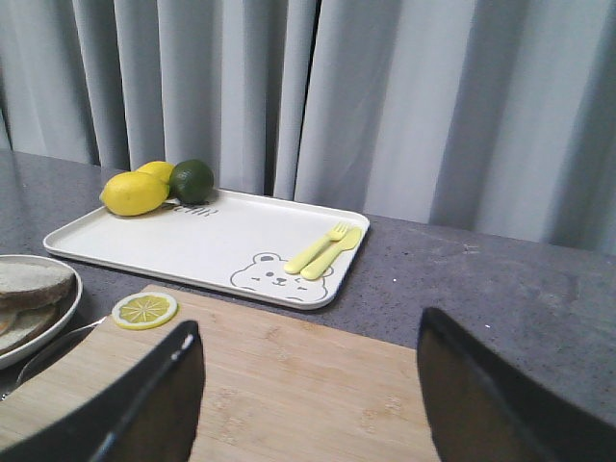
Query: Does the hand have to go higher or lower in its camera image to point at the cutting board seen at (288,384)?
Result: Down
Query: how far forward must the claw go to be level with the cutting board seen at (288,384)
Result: Approx. 0.213 m
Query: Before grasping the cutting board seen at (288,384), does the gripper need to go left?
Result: Yes
